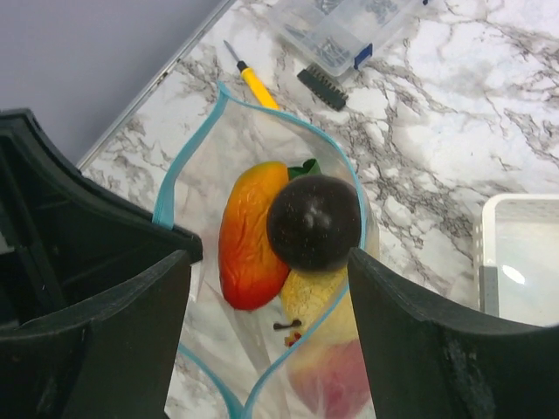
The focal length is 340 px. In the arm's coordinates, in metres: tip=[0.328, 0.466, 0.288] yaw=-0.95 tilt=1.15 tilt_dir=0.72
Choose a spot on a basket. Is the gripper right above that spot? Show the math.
Basket: at (524, 253)
Where the gripper would land: (295, 270)
Offset right in the image ≈ 0.212 m
Offset up in the image ≈ 0.028 m
Image right, in the arm's axes = (cos(yaw), sin(yaw)) = (cos(-0.95), sin(-0.95)) = (0.582, -0.813)
Image up, in the arm's axes = (-sin(yaw), cos(yaw)) = (0.813, 0.582)
Move = offset right · image right + offset up · image up = 0.212 · (0.582, -0.813) + 0.028 · (0.813, 0.582) = (0.146, -0.156) m
Target = tip + move = (0.328, 0.466) + (0.146, -0.156) = (0.474, 0.310) m
Distance to move = √(0.146² + (-0.156)²) = 0.214 m
Lined up (within 0.02 m)? 0.214 ≥ 0.02, so no
